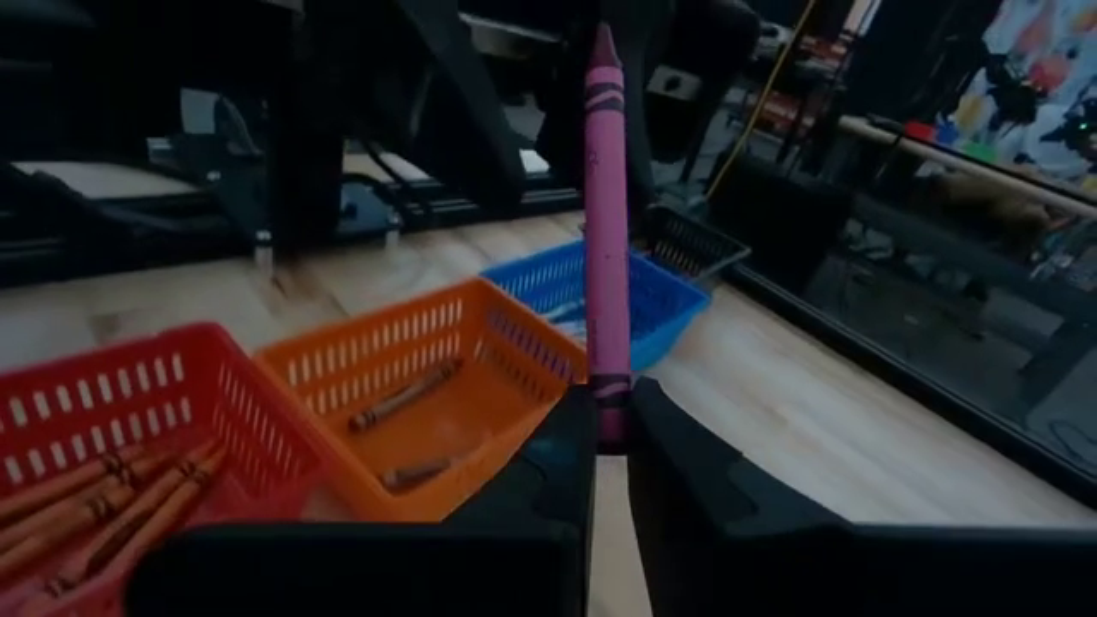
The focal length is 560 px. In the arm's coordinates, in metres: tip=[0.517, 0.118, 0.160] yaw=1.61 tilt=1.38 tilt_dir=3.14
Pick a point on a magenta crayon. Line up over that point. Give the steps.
Magenta crayon: pixel (604, 182)
Spot straight below the gripper: (608, 404)
Offset right in the picture ≈ -0.009 m
Offset up in the picture ≈ 0.021 m
Picture right, in the arm's axes = (cos(yaw), sin(yaw)) = (cos(1.61), sin(1.61)) = (-0.039, 0.999)
Picture up, in the arm's axes = (-sin(yaw), cos(yaw)) = (-0.999, -0.039)
Move = offset right · picture right + offset up · picture up = -0.009 · (-0.039, 0.999) + 0.021 · (-0.999, -0.039) = (-0.021, -0.010) m
Goal = tip + move = (0.517, 0.118) + (-0.021, -0.010) = (0.496, 0.108) m
Length of the move = √((-0.021)² + (-0.010)²) = 0.023 m
Lined up before moving (within 0.02 m)? 0.023 ≥ 0.02, so no
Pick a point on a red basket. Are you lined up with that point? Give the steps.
Red basket: pixel (165, 391)
Spot straight below the gripper: (608, 404)
Offset right in the picture ≈ -0.169 m
Offset up in the picture ≈ 0.116 m
Picture right, in the arm's axes = (cos(yaw), sin(yaw)) = (cos(1.61), sin(1.61)) = (-0.039, 0.999)
Picture up, in the arm's axes = (-sin(yaw), cos(yaw)) = (-0.999, -0.039)
Move = offset right · picture right + offset up · picture up = -0.169 · (-0.039, 0.999) + 0.116 · (-0.999, -0.039) = (-0.109, -0.173) m
Goal = tip + move = (0.517, 0.118) + (-0.109, -0.173) = (0.408, -0.055) m
Length of the move = √((-0.109)² + (-0.173)²) = 0.204 m
Lined up (within 0.02 m)? 0.204 ≥ 0.02, so no
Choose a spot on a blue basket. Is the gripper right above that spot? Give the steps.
Blue basket: pixel (542, 280)
Spot straight below the gripper: (608, 404)
Offset right in the picture ≈ 0.009 m, ignoring height (the point only appears left of the landing spot because of the viewpoint)
Offset up in the picture ≈ 0.295 m
Picture right, in the arm's axes = (cos(yaw), sin(yaw)) = (cos(1.61), sin(1.61)) = (-0.039, 0.999)
Picture up, in the arm's axes = (-sin(yaw), cos(yaw)) = (-0.999, -0.039)
Move = offset right · picture right + offset up · picture up = 0.009 · (-0.039, 0.999) + 0.295 · (-0.999, -0.039) = (-0.295, -0.003) m
Goal = tip + move = (0.517, 0.118) + (-0.295, -0.003) = (0.222, 0.115) m
Length of the move = √((-0.295)² + (-0.003)²) = 0.295 m
Lined up (within 0.02 m)? 0.295 ≥ 0.02, so no
